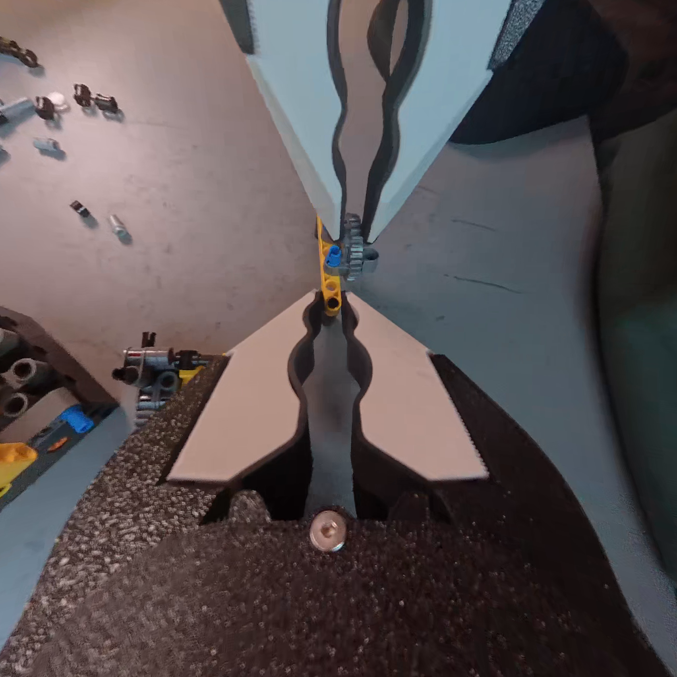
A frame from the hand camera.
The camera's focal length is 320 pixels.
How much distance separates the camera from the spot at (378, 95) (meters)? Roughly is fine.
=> 0.20
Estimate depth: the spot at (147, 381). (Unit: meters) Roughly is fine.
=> 0.13
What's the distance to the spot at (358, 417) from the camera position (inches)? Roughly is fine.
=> 3
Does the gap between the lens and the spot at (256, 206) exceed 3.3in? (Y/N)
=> Y.
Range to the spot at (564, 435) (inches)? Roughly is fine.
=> 7
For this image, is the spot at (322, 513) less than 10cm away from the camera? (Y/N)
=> Y.
